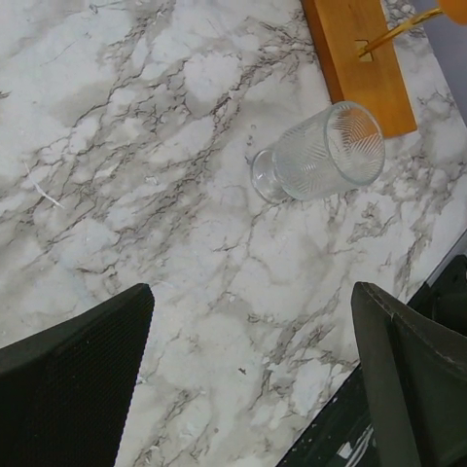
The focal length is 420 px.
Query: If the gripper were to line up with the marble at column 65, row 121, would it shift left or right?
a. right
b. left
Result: b. left
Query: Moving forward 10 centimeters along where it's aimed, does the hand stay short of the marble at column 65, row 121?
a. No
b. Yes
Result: b. Yes
